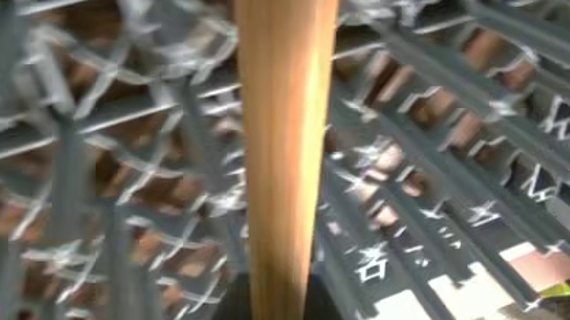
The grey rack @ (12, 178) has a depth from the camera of 19.7 cm.
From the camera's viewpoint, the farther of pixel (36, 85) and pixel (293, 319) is pixel (36, 85).
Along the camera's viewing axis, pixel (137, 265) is 25.6 cm out.
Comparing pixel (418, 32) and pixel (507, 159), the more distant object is pixel (507, 159).
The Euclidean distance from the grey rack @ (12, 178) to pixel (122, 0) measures 9.7 cm.
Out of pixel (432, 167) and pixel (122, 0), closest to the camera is pixel (122, 0).
